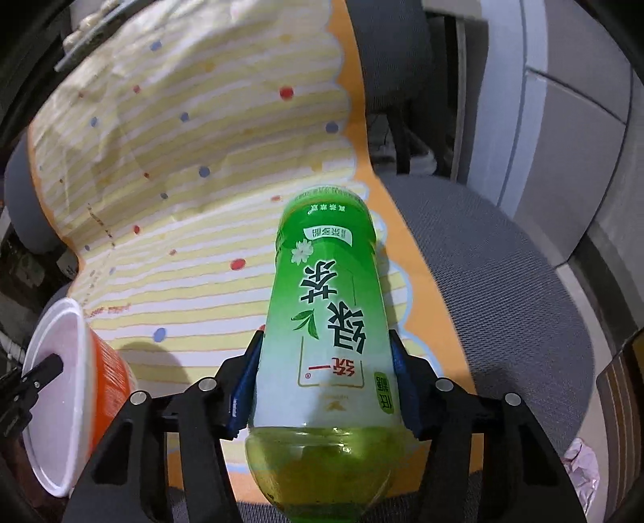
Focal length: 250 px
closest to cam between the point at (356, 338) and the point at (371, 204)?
the point at (356, 338)

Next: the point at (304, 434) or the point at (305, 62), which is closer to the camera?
the point at (304, 434)

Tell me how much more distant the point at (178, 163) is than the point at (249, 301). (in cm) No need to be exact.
approx. 6 cm

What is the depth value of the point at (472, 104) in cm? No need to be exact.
approx. 37 cm

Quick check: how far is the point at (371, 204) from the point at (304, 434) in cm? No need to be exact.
approx. 22 cm

